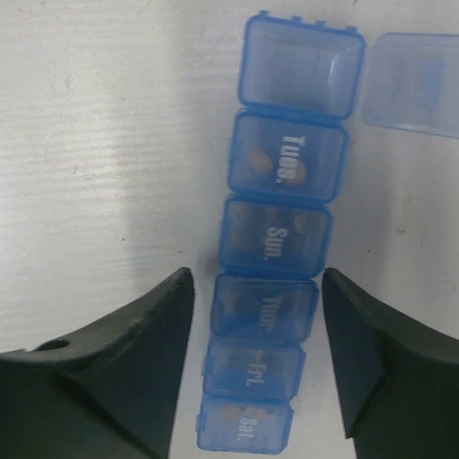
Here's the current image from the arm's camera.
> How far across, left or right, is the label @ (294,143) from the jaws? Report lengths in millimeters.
Something like 12 mm to the right.
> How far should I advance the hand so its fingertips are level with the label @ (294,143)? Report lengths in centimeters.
About 2.1 cm, forward only.
